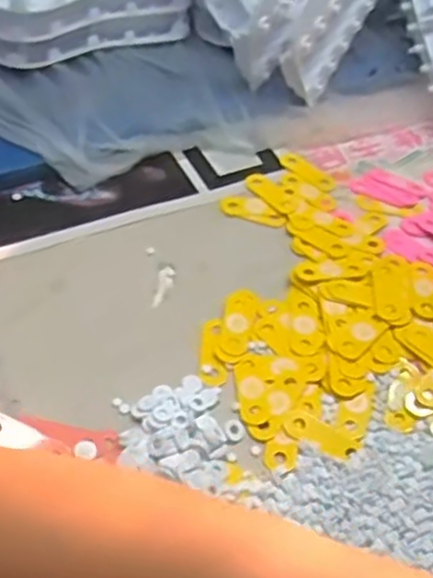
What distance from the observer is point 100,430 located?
50.0 centimetres

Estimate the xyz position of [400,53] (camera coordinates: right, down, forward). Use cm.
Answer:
(21.7, -27.8, 84.3)

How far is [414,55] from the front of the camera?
0.823 metres

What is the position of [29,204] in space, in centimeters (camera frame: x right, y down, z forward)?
(-17.6, -7.9, 65.1)

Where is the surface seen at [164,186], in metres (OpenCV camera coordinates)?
(-0.052, -0.100, 0.683)

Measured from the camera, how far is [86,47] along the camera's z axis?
76.6 centimetres

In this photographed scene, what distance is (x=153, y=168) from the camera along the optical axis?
2.297ft

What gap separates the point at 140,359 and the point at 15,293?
125 millimetres

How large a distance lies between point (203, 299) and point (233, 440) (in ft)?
0.469

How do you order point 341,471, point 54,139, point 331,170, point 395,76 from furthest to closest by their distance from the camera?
point 395,76
point 331,170
point 54,139
point 341,471

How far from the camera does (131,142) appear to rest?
0.666m

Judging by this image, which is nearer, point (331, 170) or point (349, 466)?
point (349, 466)

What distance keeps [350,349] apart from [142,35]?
1.491ft

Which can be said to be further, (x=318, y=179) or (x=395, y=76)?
(x=395, y=76)

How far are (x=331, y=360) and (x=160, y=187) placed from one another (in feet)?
0.815

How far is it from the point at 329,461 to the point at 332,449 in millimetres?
11

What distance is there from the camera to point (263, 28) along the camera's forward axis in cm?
69.4

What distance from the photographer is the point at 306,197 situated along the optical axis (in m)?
0.687

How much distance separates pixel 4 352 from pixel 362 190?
390mm

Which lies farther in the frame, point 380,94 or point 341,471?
point 380,94

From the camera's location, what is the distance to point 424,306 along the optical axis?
0.596m

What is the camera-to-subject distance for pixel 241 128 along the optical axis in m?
0.731

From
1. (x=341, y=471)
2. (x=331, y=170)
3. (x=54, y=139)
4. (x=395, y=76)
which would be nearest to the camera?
(x=341, y=471)
